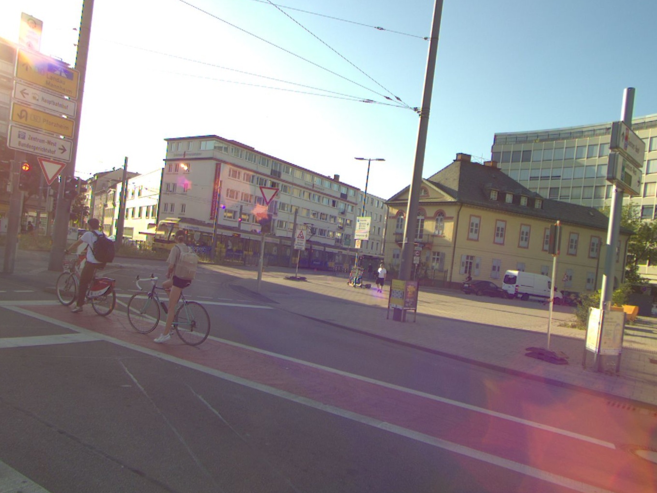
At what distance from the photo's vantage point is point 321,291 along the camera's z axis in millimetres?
24966

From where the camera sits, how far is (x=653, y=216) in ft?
236

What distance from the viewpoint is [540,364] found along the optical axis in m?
10.4

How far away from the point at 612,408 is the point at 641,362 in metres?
5.69

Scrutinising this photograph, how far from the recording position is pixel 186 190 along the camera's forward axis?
67351mm

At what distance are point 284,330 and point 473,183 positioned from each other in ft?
161

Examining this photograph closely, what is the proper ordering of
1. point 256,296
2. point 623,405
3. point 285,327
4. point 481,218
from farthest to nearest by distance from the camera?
point 481,218 → point 256,296 → point 285,327 → point 623,405

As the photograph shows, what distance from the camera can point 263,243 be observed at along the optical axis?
167ft

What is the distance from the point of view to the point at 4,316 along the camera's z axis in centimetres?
745

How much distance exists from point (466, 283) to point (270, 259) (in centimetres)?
2090

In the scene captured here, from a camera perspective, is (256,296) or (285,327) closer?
(285,327)

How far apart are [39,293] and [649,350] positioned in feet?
55.5

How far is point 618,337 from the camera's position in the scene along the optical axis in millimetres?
10426

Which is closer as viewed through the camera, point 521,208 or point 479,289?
point 479,289

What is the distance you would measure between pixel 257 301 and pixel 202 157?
53.7 metres

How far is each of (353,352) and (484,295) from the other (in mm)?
36301

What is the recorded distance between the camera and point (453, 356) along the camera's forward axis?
10.1 metres

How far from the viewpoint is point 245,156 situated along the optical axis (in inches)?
2750

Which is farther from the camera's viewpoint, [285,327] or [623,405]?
[285,327]

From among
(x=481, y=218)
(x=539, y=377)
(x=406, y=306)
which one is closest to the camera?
(x=539, y=377)

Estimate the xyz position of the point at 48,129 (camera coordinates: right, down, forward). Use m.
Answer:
(-8.36, -3.36, 13.82)

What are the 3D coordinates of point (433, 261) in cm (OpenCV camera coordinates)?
(1154, 159, 5379)

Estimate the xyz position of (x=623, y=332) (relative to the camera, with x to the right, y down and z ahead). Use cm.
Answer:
(618, 176, 1046)
